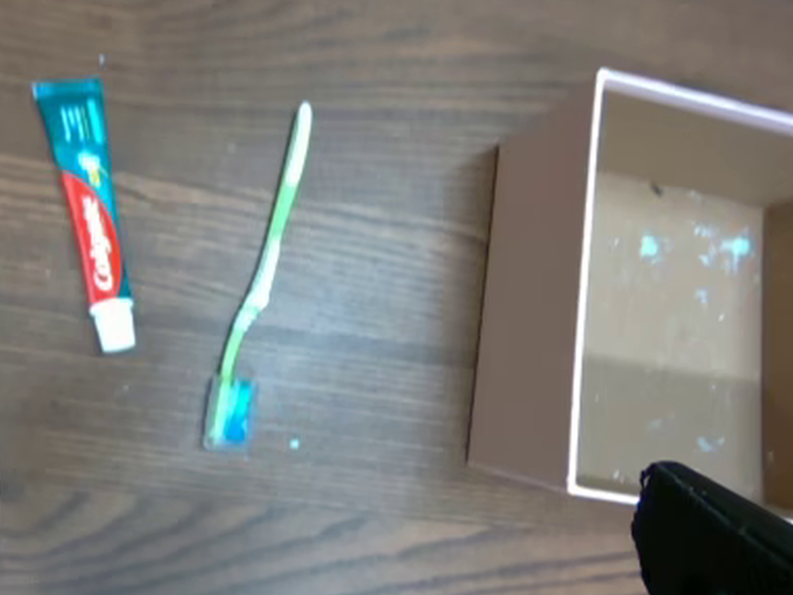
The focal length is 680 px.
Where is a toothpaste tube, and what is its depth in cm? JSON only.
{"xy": [69, 100], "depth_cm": 35.2}
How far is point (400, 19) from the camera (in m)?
0.408
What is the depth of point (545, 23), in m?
0.427
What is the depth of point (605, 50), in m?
0.431
